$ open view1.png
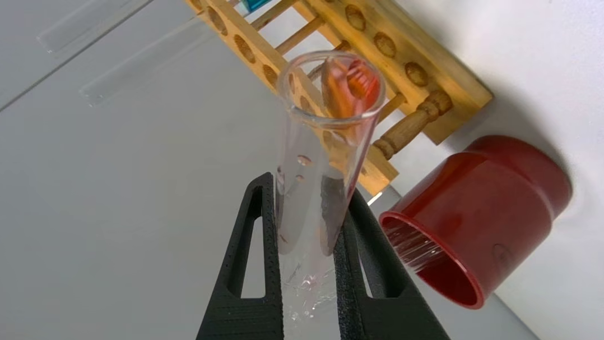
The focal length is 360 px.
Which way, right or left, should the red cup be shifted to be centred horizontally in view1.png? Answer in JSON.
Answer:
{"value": "left"}
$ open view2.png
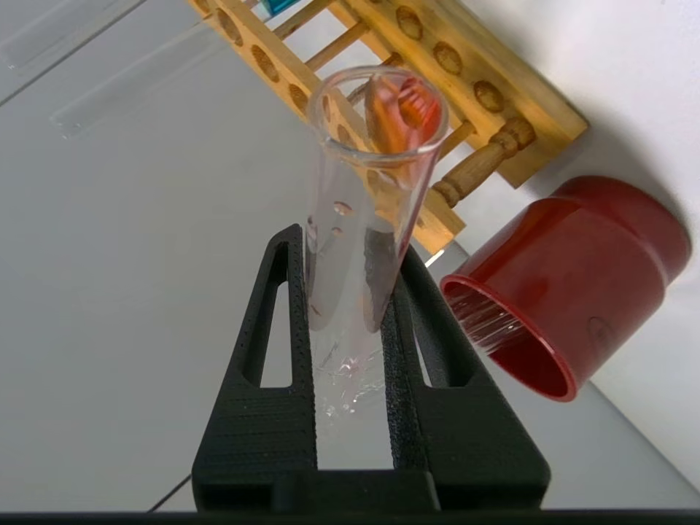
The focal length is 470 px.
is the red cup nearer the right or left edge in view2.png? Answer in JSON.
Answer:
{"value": "right"}
